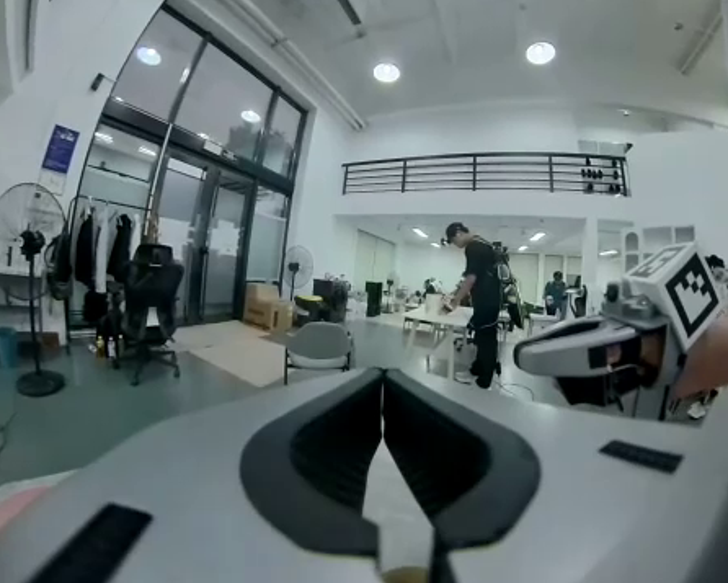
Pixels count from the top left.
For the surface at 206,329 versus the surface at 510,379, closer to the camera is the surface at 510,379.
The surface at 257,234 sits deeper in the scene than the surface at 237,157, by 0.74 metres.
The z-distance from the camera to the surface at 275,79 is 3.42 metres.
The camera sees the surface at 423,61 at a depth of 3.27 metres.
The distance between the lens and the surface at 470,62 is 3.06 metres.
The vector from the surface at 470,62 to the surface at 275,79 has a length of 3.69 metres.
